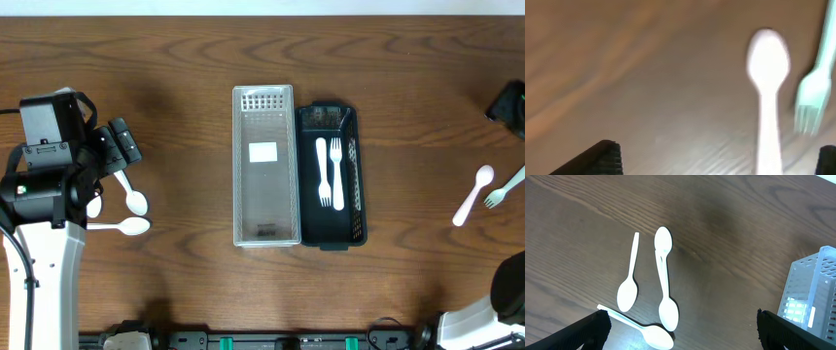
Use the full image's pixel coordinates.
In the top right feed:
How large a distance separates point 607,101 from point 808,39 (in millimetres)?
192

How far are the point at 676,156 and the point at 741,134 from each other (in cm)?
6.4

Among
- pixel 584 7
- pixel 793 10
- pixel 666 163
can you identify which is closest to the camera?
pixel 793 10

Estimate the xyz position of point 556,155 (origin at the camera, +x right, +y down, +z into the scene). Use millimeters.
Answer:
(-116, 63, 328)

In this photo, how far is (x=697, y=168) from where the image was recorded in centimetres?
31.4

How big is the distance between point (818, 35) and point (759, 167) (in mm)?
133

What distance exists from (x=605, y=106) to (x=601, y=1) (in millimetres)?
96

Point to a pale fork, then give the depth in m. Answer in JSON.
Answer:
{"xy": [828, 42], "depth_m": 0.271}

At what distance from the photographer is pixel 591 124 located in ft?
1.042

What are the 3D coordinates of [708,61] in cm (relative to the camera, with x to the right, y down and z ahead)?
(2.6, -2.4, 29.2)

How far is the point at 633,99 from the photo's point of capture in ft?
1.010

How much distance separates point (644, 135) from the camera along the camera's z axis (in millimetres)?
314

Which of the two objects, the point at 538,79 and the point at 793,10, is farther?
the point at 538,79

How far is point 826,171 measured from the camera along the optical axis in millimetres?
93

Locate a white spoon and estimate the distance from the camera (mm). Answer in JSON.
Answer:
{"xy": [767, 101], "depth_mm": 292}

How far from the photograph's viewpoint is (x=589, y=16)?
0.974 feet

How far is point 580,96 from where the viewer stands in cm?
31.3

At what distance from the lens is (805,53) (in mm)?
279

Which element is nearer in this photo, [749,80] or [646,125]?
[749,80]
